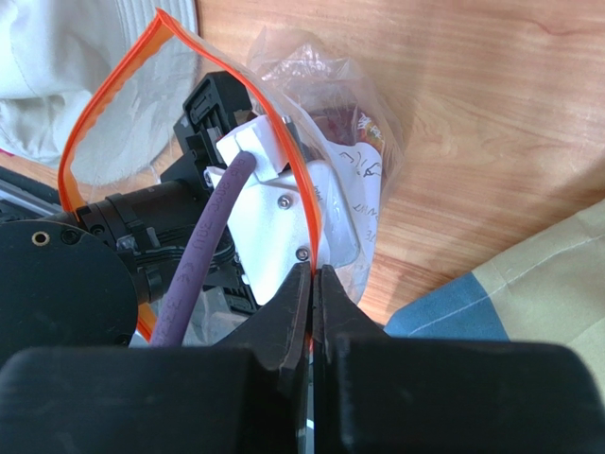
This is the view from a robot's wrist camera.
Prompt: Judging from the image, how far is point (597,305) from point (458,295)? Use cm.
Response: From point (597,305) to point (458,295) it is 8.9 cm.

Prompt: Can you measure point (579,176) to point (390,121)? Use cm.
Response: The distance from point (579,176) to point (390,121) is 12.7 cm.

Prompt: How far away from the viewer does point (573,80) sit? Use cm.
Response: Seen from the camera, point (573,80) lies at a depth of 23.6 cm.

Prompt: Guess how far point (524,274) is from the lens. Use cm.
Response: Point (524,274) appears at a camera distance of 23.6 cm.

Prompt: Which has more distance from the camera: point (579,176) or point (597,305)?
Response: Between point (597,305) and point (579,176), the more distant from the lens is point (579,176).

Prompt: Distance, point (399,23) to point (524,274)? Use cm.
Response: Between point (399,23) and point (524,274), the distance is 18.0 cm.

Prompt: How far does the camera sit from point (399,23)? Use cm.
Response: The photo places point (399,23) at a depth of 26.8 cm.

